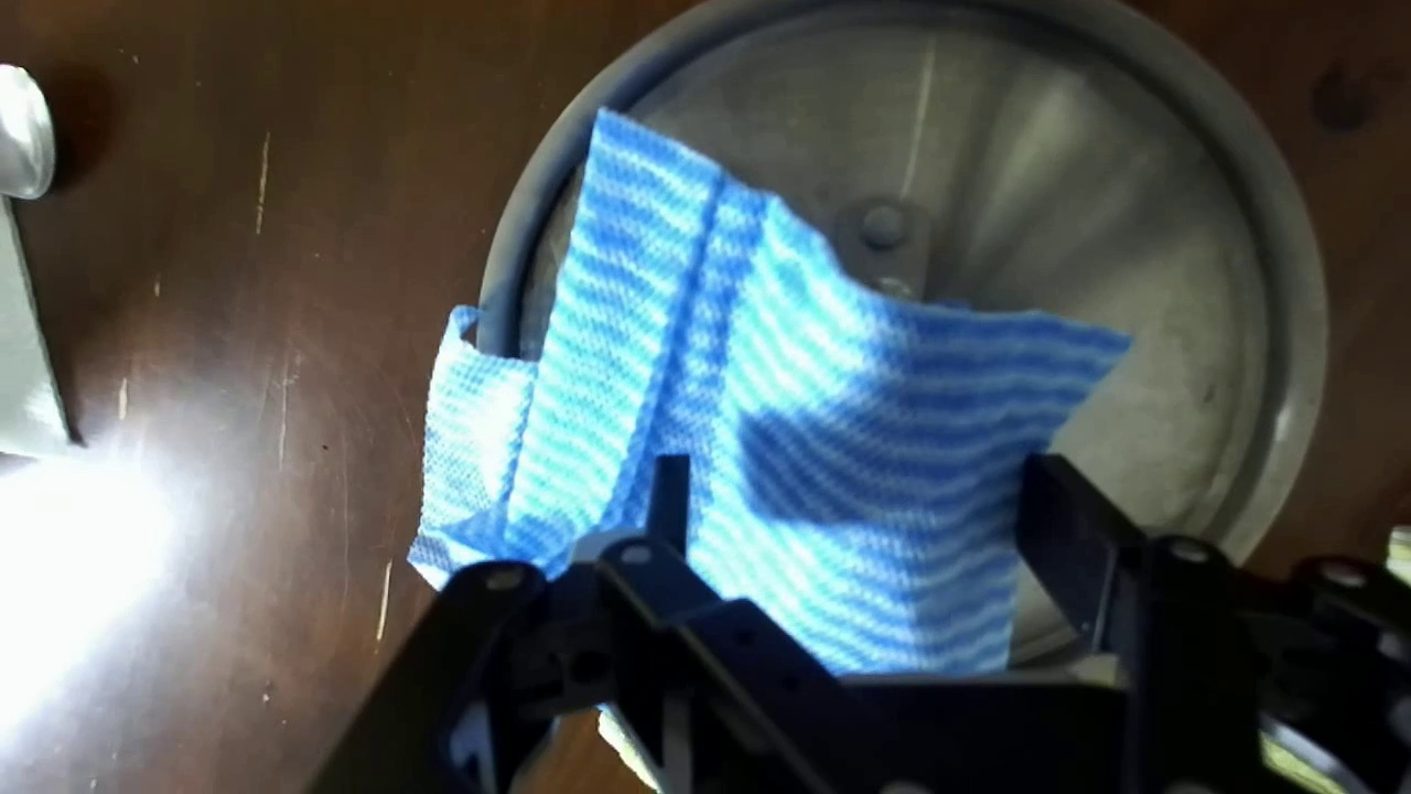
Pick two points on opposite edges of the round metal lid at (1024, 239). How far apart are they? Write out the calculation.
True size ≈ 22.0 cm
Opposite edges: (567, 111), (1325, 324)
Size in pixels = √((1325 − 567)² + (324 − 111)²) = 787 px
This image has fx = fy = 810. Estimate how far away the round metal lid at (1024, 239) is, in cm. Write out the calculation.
Depth = focal length × true size ÷ size in pixels = 810 × 22.0 ÷ 787 = 22.6 cm
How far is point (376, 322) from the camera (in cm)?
28.8
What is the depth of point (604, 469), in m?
0.18
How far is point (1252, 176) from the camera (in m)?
0.21
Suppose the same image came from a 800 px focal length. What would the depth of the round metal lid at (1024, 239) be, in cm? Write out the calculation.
Depth = focal length × true size ÷ size in pixels = 800 × 22.0 ÷ 787 = 22.4 cm
